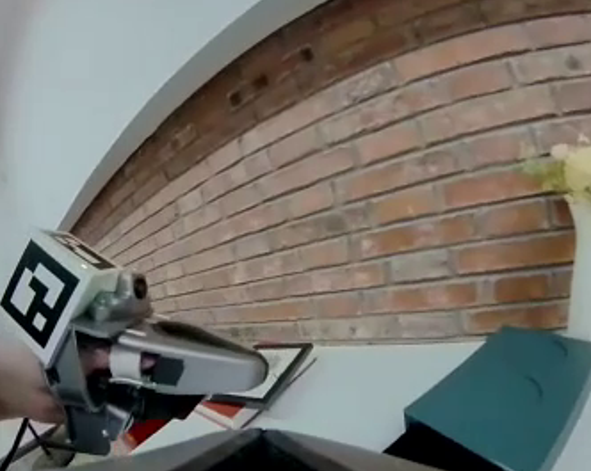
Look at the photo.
Find any box and give the pixel.
Answer:
(508, 400)
which one closer to camera, pixel (218, 134) or pixel (105, 208)?
Answer:
Pixel (218, 134).
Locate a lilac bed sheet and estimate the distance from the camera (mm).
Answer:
Not found.
